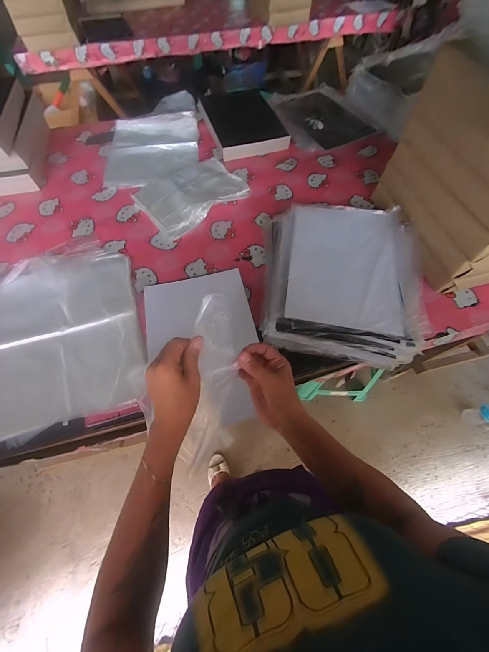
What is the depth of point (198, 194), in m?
0.85
